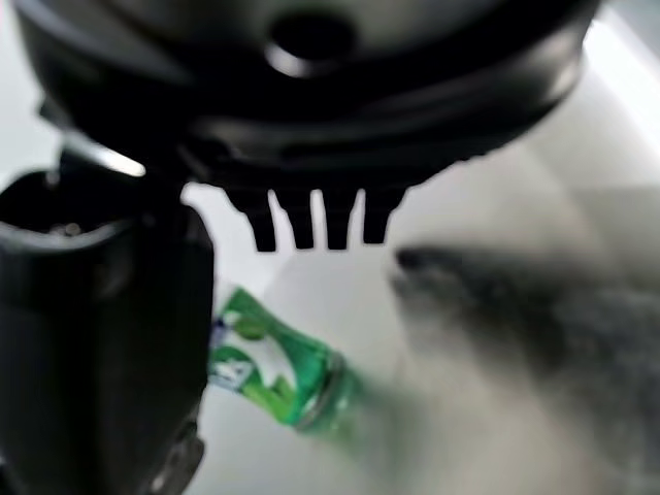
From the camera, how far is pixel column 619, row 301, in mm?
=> 81 mm
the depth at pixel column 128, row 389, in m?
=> 0.060 m
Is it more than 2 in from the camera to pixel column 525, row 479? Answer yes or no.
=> yes
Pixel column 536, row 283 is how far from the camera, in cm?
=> 9.9 cm
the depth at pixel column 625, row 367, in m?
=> 0.073 m
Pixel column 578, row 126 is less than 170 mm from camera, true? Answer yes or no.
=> yes
